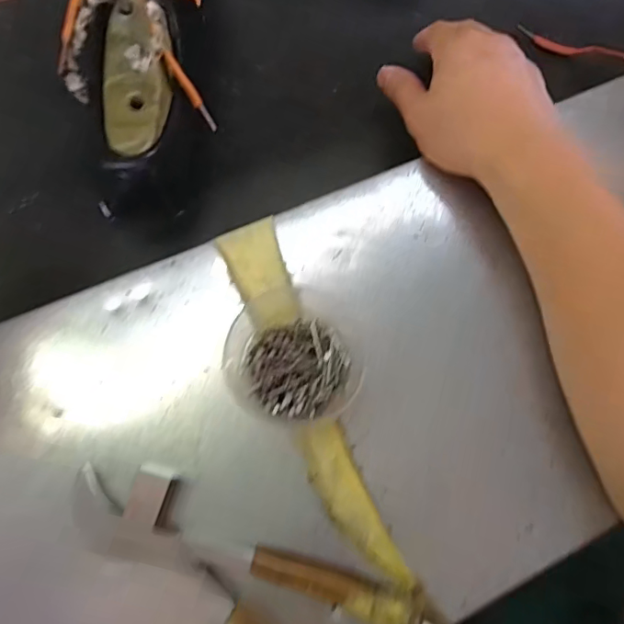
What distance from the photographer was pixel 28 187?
1.196 feet

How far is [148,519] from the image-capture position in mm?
267

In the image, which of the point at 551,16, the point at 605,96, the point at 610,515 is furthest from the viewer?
the point at 551,16

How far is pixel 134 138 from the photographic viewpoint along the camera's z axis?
0.288 m

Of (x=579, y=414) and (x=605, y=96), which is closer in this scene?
(x=579, y=414)

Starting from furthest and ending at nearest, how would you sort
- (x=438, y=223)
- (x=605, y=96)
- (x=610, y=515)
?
(x=605, y=96) → (x=438, y=223) → (x=610, y=515)

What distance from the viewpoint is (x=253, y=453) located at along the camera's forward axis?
283mm

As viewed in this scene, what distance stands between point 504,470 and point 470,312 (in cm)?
8.3

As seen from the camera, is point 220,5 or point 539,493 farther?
point 220,5

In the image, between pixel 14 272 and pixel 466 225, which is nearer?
pixel 466 225

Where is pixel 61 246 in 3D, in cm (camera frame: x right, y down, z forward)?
(-17.3, -4.7, 36.5)

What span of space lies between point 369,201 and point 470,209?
6.3cm

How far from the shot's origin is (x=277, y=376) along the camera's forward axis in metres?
0.268

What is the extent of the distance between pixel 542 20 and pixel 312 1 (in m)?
0.194

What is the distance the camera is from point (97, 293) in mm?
305

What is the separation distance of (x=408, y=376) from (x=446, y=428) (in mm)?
33

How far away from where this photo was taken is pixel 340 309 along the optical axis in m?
0.305

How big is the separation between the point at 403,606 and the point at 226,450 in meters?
0.106

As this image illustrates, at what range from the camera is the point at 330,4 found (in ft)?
1.346

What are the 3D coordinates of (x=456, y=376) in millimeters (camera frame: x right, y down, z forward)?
(80, 34, 298)

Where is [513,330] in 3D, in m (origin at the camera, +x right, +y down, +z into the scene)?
(0.114, 0.009, 0.299)

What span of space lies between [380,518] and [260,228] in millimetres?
169

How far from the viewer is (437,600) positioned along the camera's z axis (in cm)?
26.7
